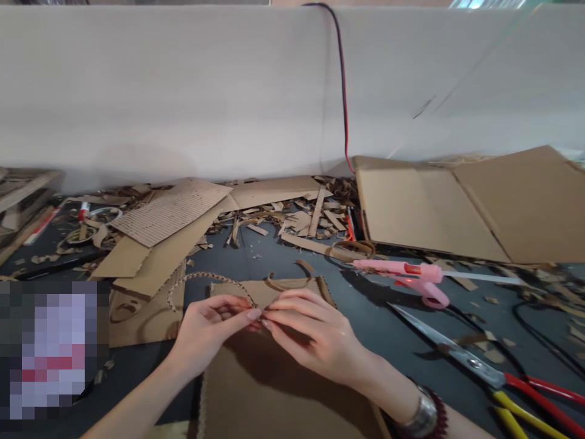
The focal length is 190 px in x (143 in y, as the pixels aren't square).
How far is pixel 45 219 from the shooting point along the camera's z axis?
1.088 ft

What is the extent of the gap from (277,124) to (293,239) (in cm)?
32.8

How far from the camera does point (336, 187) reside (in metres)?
0.583

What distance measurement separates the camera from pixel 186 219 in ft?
1.209

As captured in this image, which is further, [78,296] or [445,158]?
[445,158]

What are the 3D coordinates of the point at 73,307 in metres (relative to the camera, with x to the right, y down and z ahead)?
(-0.292, 0.160, 0.197)

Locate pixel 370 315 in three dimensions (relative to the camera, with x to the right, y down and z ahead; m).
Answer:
(0.107, 0.185, 0.317)

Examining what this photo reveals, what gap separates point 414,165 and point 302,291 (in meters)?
0.570

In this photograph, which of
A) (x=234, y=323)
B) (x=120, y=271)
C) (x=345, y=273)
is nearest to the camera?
(x=234, y=323)

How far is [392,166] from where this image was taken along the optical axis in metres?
0.573

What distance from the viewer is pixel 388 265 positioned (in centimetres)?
32.7

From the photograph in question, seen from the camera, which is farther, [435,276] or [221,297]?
[435,276]

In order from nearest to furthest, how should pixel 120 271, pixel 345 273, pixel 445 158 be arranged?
pixel 120 271, pixel 345 273, pixel 445 158

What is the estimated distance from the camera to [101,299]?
207 mm

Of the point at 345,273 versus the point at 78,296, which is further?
the point at 345,273

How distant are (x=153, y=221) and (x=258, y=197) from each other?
0.842 ft

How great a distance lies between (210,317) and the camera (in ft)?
0.699

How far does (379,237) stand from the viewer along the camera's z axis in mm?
412

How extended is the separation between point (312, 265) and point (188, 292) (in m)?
0.222

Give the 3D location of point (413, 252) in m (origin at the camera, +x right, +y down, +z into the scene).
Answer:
(0.223, 0.085, 0.444)

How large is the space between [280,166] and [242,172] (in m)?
0.108

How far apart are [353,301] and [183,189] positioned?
0.475m

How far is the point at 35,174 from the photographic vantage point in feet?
0.982
